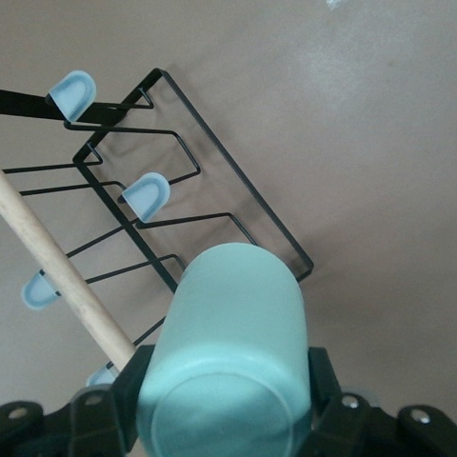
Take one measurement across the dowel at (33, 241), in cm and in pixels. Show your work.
Real size ≈ 1.3 cm
Opposite edges: (26, 247), (47, 231)
Apparent size = sqrt((47 - 26)^2 + (247 - 231)^2) = 26 px
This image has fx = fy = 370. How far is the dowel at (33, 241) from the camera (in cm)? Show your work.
Depth = focal length * real size / apparent size = 370 * 1.3 / 26 = 18.5 cm
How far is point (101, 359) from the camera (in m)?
0.43
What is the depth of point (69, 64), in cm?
35.8
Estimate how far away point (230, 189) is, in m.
0.34
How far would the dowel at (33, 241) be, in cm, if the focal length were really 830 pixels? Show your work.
Depth = focal length * real size / apparent size = 830 * 1.3 / 26 = 41.5 cm
